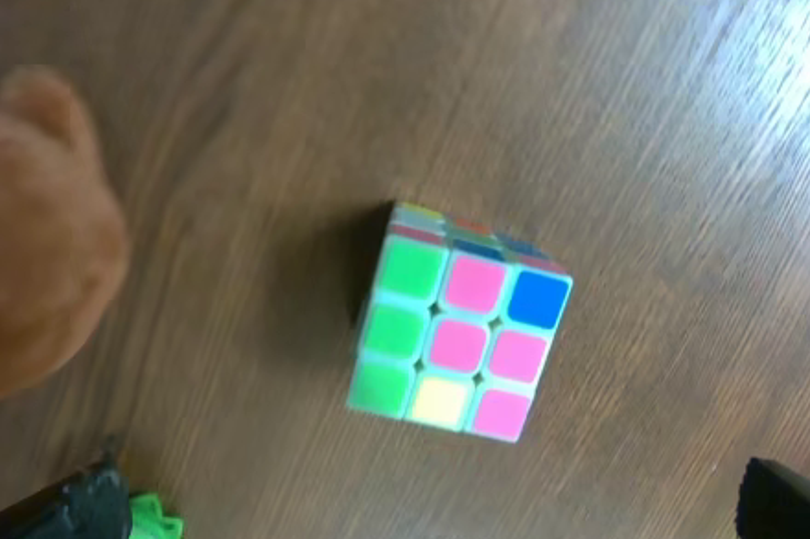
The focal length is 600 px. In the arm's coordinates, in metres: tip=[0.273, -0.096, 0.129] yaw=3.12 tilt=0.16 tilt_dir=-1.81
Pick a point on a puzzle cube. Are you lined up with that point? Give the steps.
Puzzle cube: at (470, 293)
Where the gripper would land: (409, 317)
Error right in the image ≈ 0.018 m
Error up in the image ≈ 0.007 m
Image right, in the arm's axes = (cos(yaw), sin(yaw)) = (cos(3.12), sin(3.12)) = (-1.000, 0.022)
Image up, in the arm's axes = (-sin(yaw), cos(yaw)) = (-0.022, -1.000)
Move = error right · image right + error up · image up = 0.018 · (-1.000, 0.022) + 0.007 · (-0.022, -1.000) = (-0.018, -0.007) m
Target = tip + move = (0.273, -0.096) + (-0.018, -0.007) = (0.255, -0.103) m
Length of the move = √((-0.018)² + (-0.007)²) = 0.019 m
Lined up (within 0.02 m)? 0.019 < 0.02, so yes
